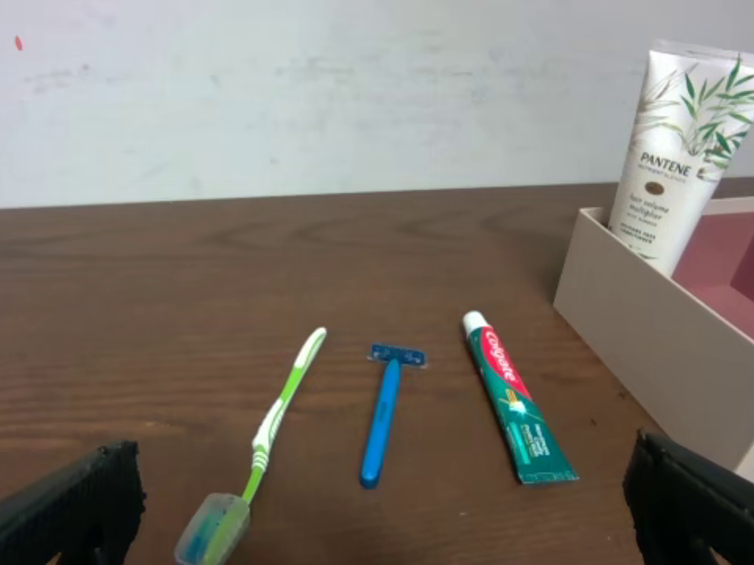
Q1. Compute the depth of the green-and-white toothbrush in camera coordinates. Measure in centimeters. Use a full sentence.
A1. The range from the camera to the green-and-white toothbrush is 24.7 cm.

Q2. To pick up the white tube, how wide is it across in centimeters? Use a full sentence.
A2. A gripper closing on the white tube needs an opening of about 6.1 cm.

Q3. What's the depth of the blue razor in this frame in centimeters? Use a full sentence.
A3. The z-distance from the camera to the blue razor is 36.5 cm.

